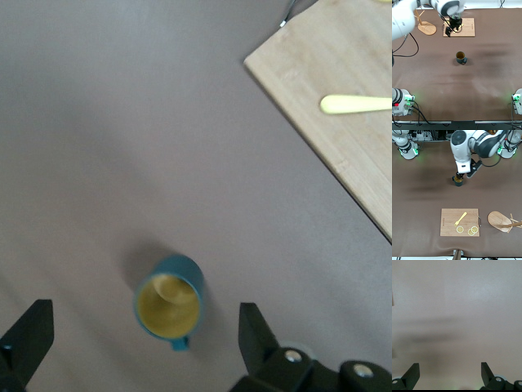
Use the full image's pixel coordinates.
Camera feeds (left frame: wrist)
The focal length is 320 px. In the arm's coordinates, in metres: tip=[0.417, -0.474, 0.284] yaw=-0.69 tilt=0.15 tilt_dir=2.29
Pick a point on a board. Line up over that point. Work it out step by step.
Board: pixel (359, 123)
Going straight down, the gripper lands at: (190, 229)
Error right in the picture ~ 0.216 m
Error up in the picture ~ 0.137 m
Picture right, in the arm's axes = (cos(yaw), sin(yaw)) = (cos(-0.69), sin(-0.69)) = (0.771, -0.637)
Picture up, in the arm's axes = (-sin(yaw), cos(yaw)) = (0.637, 0.771)
Move = error right * picture right + error up * picture up = 0.216 * (0.771, -0.637) + 0.137 * (0.637, 0.771) = (0.254, -0.032) m
New position = tip + move = (0.417, -0.474) + (0.254, -0.032) = (0.671, -0.506) m
Length of the move = sqrt(0.254**2 + (-0.032)**2) = 0.256 m
Lined up to begin with (within 0.02 m)? 0.256 >= 0.02, so no
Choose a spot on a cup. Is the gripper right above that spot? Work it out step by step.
Cup: pixel (169, 304)
Going straight down, the gripper lands at: (190, 229)
Error right in the picture ~ -0.032 m
Error up in the picture ~ -0.107 m
Picture right, in the arm's axes = (cos(yaw), sin(yaw)) = (cos(-0.69), sin(-0.69)) = (0.771, -0.637)
Picture up, in the arm's axes = (-sin(yaw), cos(yaw)) = (0.637, 0.771)
Move = error right * picture right + error up * picture up = -0.032 * (0.771, -0.637) + (-0.107) * (0.637, 0.771) = (-0.093, -0.062) m
New position = tip + move = (0.417, -0.474) + (-0.093, -0.062) = (0.324, -0.536) m
Length of the move = sqrt((-0.093)**2 + (-0.062)**2) = 0.112 m
Lined up (within 0.02 m)? 0.112 >= 0.02, so no
